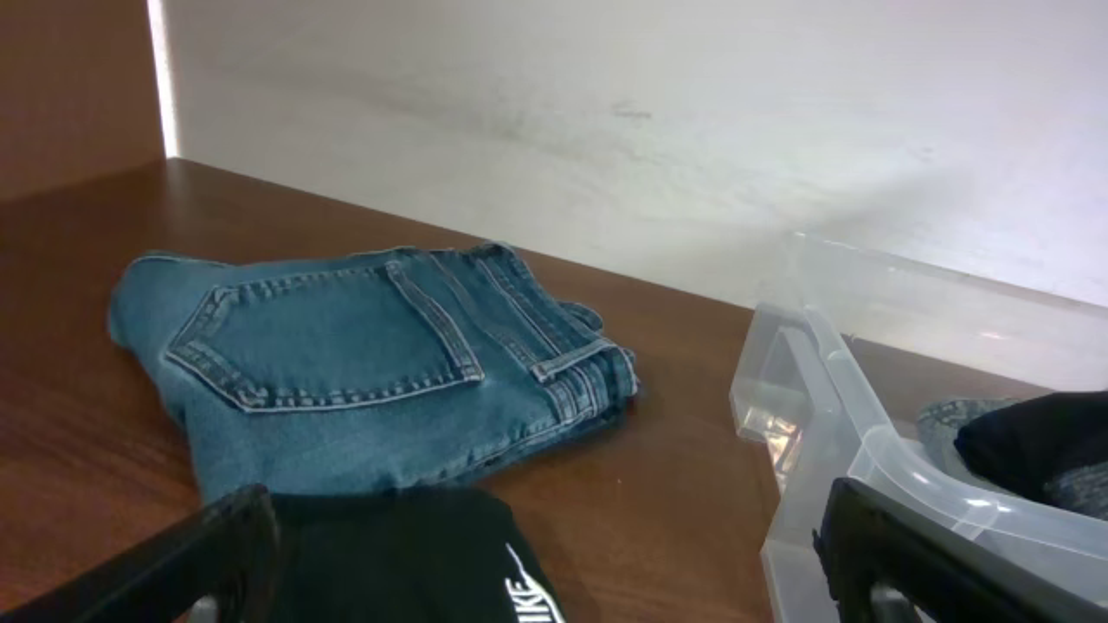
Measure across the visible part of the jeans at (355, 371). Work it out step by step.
True span ≈ 27.8 cm
Opposite edges: (151, 377), (630, 364)
Span in the image = √((630 - 151)² + (377 - 364)²) = 479 px
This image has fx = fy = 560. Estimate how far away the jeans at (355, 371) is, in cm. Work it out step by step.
Depth = focal length × true span / span in the image = 560 × 27.8 / 479 = 32.5 cm
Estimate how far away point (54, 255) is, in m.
0.45
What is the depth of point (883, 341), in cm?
50.2
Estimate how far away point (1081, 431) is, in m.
0.35
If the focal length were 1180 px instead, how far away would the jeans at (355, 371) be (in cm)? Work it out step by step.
Depth = focal length × true span / span in the image = 1180 × 27.8 / 479 = 68.5 cm
